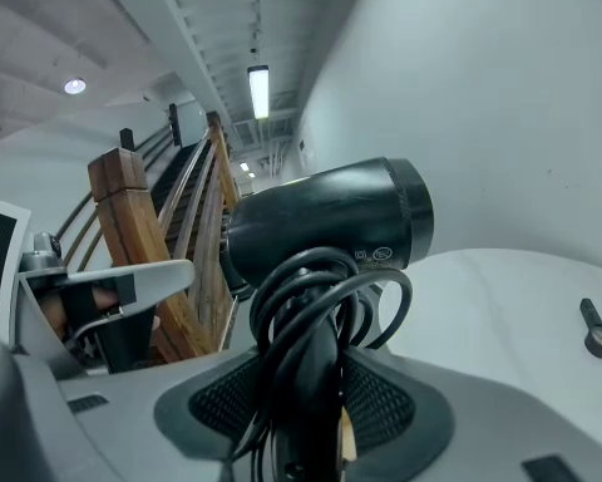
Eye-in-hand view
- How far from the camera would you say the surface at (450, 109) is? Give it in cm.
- 55.5 cm
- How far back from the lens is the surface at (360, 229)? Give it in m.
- 0.102 m
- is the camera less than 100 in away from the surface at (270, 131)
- nope
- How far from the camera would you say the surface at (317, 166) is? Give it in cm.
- 263.0 cm
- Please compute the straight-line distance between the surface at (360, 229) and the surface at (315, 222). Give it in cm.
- 2.6 cm
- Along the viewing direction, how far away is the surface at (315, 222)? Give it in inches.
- 4.2 in
